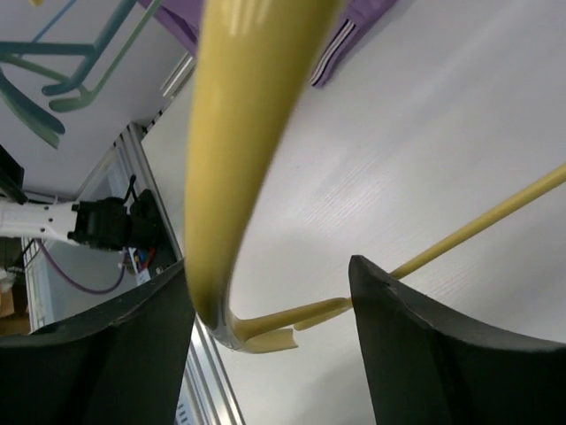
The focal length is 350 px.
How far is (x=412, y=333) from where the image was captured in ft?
0.261

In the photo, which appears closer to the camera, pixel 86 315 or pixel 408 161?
pixel 86 315

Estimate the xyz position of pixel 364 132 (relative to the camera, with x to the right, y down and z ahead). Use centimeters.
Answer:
(10.9, -11.0, 46.1)

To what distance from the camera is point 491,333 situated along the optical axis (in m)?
0.071

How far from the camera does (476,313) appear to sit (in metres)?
0.352

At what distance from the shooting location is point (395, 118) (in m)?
0.439

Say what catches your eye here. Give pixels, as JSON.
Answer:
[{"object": "hanger", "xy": [240, 116]}]

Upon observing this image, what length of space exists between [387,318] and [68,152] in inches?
35.64

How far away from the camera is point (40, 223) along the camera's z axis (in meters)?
0.534

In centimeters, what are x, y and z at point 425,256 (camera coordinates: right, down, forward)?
(16.0, 4.6, 38.8)

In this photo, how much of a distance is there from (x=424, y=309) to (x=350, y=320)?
35.9 cm

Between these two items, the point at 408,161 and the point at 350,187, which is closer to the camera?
the point at 408,161

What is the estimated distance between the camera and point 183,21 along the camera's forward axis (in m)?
0.389

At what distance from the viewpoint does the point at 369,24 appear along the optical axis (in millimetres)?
464

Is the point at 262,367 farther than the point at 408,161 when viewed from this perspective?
Yes

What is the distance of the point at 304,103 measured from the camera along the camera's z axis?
0.527 metres

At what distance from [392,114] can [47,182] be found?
0.822 meters
